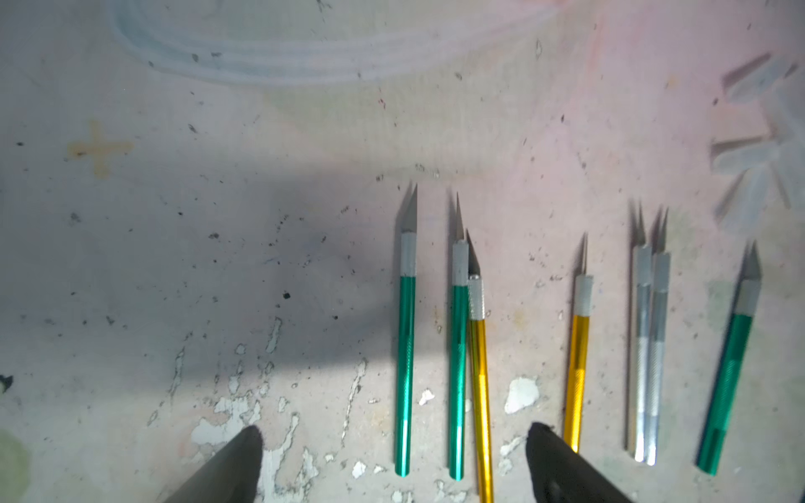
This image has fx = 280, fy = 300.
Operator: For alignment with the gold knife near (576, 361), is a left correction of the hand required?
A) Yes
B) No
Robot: B) No
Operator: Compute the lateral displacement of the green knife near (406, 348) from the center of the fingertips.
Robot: right: 0.2 inches
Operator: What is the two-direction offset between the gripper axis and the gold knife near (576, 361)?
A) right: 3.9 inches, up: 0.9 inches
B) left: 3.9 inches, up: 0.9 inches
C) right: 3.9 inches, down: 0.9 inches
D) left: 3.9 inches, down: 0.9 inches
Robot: C) right: 3.9 inches, down: 0.9 inches
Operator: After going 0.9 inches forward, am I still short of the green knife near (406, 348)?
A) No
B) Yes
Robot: B) Yes
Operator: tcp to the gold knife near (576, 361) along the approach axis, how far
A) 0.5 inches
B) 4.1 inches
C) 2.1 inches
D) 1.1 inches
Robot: C) 2.1 inches
